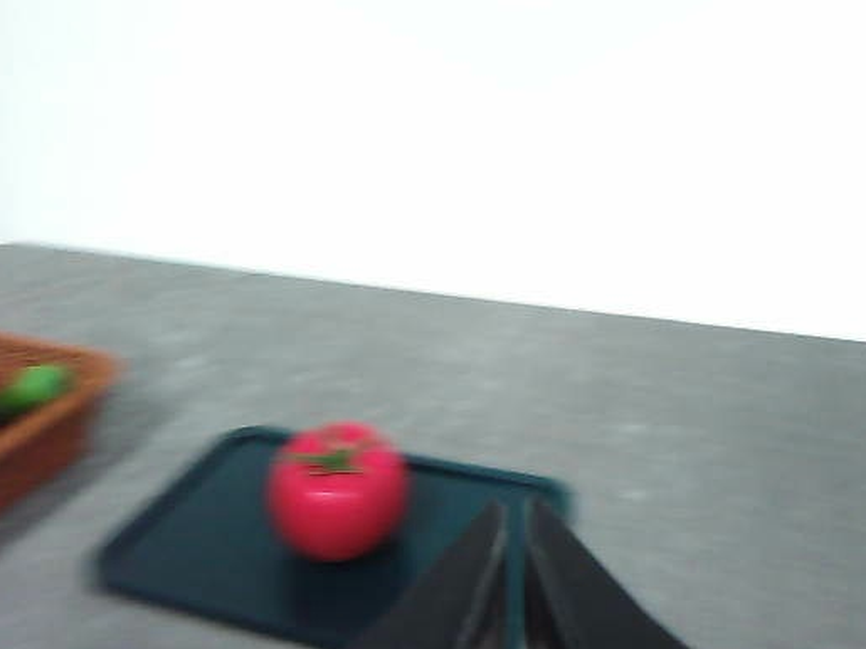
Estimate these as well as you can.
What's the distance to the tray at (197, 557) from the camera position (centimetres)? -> 46.1 cm
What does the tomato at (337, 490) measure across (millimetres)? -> 83 mm
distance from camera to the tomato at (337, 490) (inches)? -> 16.8 in
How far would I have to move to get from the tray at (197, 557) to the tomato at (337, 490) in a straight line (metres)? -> 0.108 m
